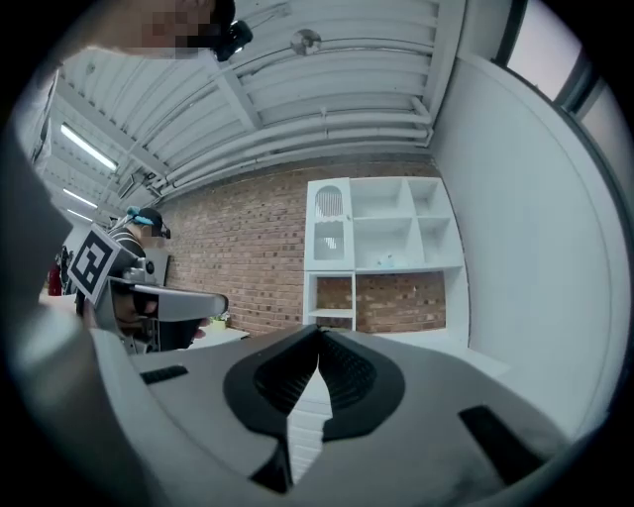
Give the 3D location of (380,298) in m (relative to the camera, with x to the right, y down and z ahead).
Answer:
(0.469, 0.345, 1.046)

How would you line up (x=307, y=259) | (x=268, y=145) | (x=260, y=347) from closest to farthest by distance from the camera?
(x=260, y=347) < (x=307, y=259) < (x=268, y=145)

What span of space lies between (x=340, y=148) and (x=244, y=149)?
1.08 metres

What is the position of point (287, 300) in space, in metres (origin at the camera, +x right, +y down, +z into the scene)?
(-0.248, 0.392, 1.174)

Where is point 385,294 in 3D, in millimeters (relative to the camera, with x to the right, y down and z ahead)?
(507, 316, 1045)

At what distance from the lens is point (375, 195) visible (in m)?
1.10

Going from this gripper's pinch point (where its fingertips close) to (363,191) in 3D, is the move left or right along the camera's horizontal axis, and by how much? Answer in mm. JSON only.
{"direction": "right", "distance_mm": 349}

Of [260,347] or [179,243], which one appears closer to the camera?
[260,347]

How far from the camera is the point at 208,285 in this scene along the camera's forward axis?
136.4 centimetres

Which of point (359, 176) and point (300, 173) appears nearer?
point (359, 176)

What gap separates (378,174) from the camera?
4.224ft

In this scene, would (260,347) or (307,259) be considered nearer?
(260,347)

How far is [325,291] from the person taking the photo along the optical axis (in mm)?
1126

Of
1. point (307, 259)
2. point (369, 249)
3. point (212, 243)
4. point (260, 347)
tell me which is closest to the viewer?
point (260, 347)

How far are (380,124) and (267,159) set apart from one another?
1221mm

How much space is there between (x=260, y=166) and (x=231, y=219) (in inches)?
28.87

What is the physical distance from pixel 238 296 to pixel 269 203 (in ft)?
3.15

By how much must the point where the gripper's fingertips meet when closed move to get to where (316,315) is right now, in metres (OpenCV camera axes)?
(-0.003, 0.303, 0.701)

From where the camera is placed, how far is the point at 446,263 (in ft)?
2.40

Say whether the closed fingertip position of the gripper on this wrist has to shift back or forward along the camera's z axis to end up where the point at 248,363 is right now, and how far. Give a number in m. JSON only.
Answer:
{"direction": "back", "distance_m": 0.058}

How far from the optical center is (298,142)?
4.081 ft

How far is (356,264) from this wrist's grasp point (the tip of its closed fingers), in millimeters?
1006

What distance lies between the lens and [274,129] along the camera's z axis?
1.12 metres

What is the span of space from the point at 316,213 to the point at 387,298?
807 mm

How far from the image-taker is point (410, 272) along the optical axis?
1.04 m

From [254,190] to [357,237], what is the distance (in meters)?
1.24

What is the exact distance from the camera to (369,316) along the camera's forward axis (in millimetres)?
1031
